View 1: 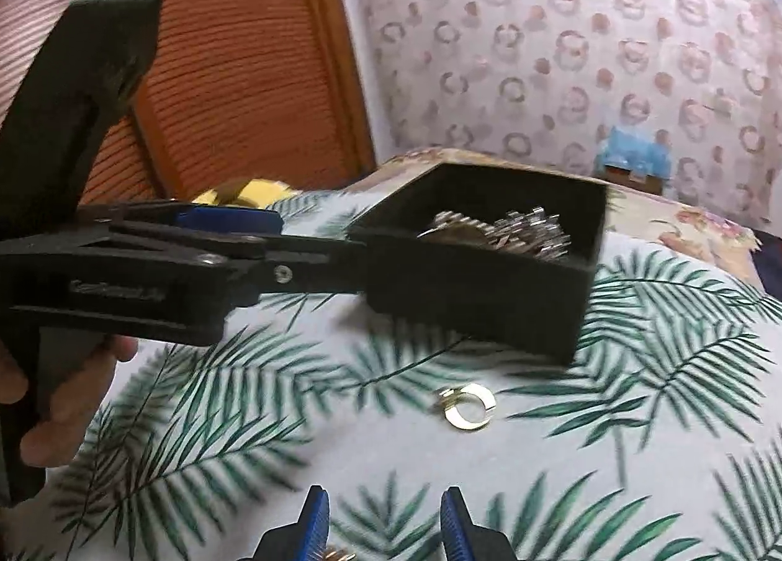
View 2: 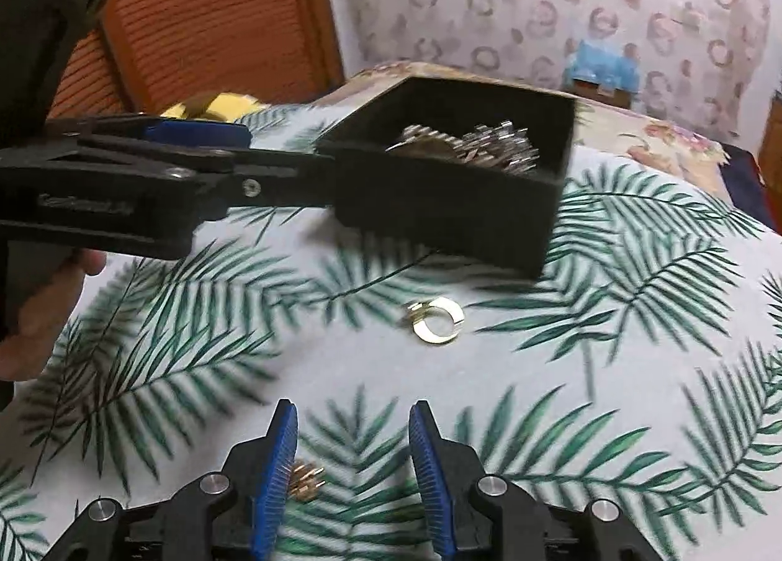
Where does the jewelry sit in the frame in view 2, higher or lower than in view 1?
higher
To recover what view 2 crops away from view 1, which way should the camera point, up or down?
up
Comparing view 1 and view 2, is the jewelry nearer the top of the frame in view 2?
yes
